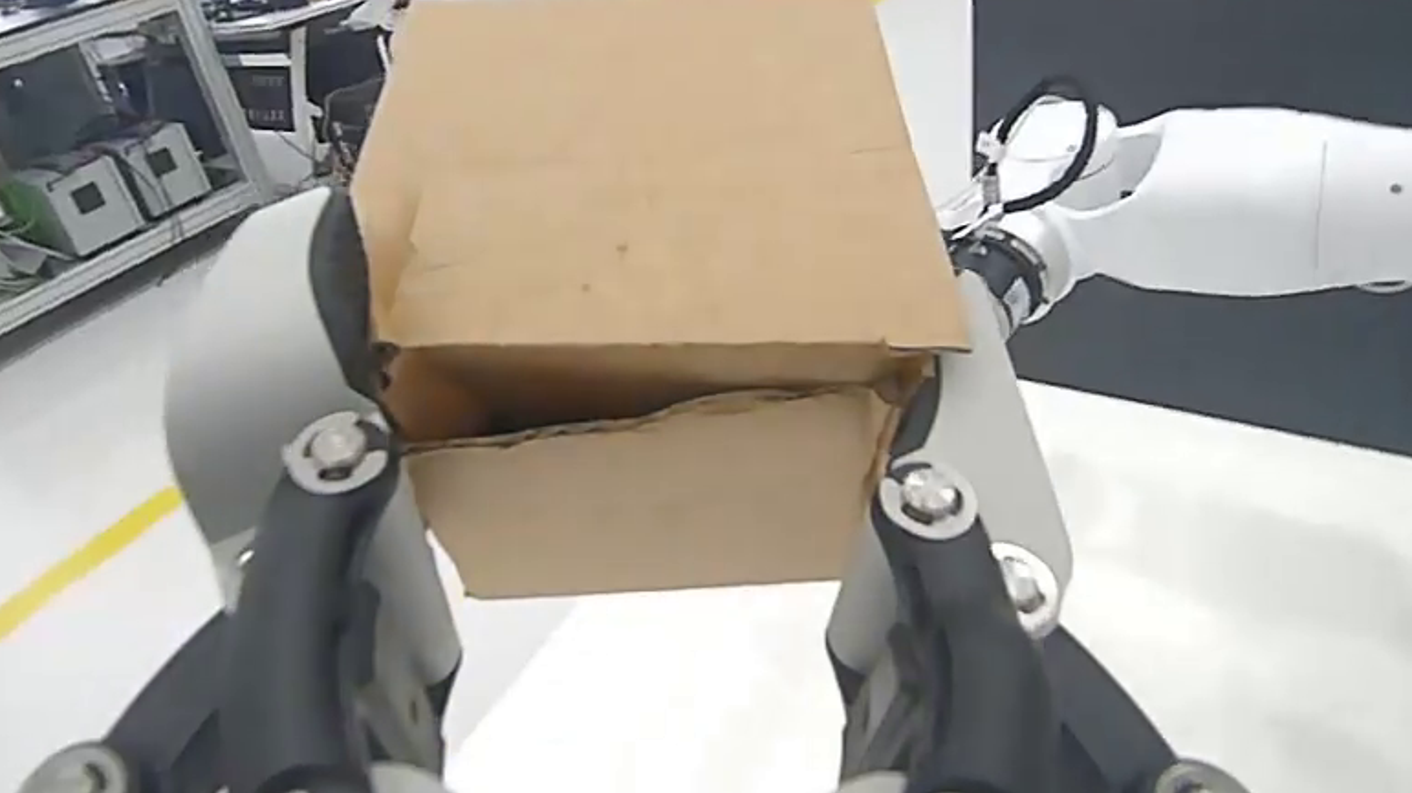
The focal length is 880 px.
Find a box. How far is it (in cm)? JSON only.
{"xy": [669, 292], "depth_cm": 10.8}
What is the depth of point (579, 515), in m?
0.12
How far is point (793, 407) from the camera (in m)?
0.11
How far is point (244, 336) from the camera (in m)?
0.10
